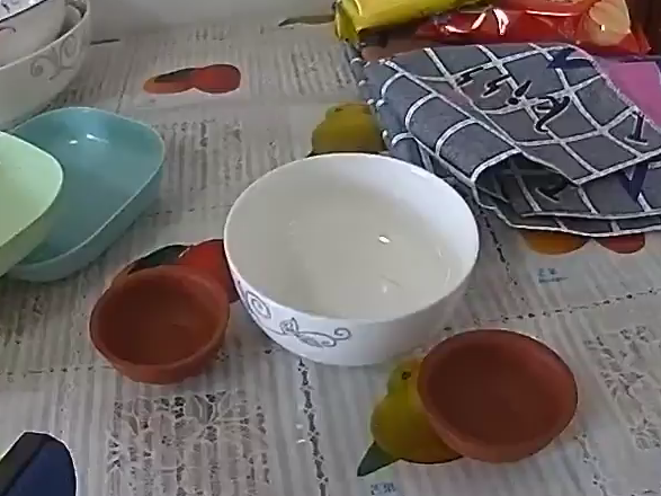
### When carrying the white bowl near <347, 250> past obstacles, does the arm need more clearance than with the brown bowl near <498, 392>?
yes

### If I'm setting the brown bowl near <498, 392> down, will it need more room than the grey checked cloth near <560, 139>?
no

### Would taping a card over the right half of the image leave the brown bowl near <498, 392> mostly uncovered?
no

